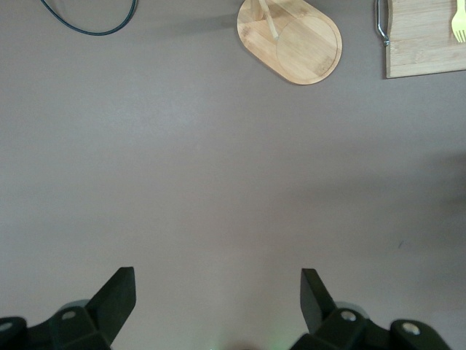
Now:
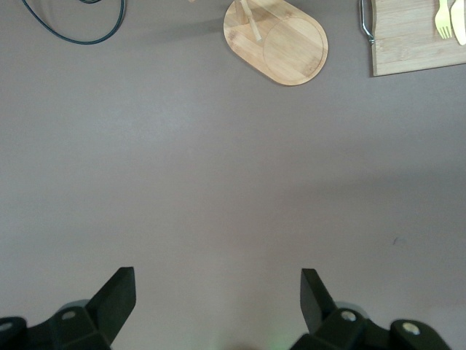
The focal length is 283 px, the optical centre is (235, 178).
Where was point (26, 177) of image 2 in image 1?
[31, 168]
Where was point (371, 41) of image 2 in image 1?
[386, 42]
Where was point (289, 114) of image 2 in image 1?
[300, 113]
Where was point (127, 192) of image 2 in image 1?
[132, 186]
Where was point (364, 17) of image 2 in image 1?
[380, 18]
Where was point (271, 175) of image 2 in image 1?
[280, 174]
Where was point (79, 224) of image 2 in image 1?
[83, 218]
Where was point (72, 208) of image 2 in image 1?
[76, 201]
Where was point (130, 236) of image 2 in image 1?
[135, 231]
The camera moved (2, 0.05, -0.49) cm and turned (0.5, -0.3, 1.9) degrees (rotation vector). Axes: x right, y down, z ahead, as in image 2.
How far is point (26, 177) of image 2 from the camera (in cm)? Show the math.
Match in image 1: (31, 168)
Lens distortion: small
With the camera's turn undone = (31, 168) rotated by (-0.5, 0.3, -1.9) degrees = (33, 177)
Disparity in x = 33 - 26 = 7 px, too small to triangulate
Estimated depth ~ 64.8 cm
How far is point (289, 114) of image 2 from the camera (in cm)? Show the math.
Match in image 1: (300, 113)
Lens distortion: small
With the camera's turn undone = (300, 113) rotated by (-0.5, 0.3, -1.9) degrees = (299, 113)
Disparity in x = 299 - 289 = 10 px
Pixels from centre = 299 - 235 = 64 px
Depth = (focal length * move right - pixels from centre * move ahead) / disparity = (283 * 2 - 64 * (-0.49)) / 10 = (566 - (-31.36)) / 10 = 597.36 / 10 = 59.7 cm
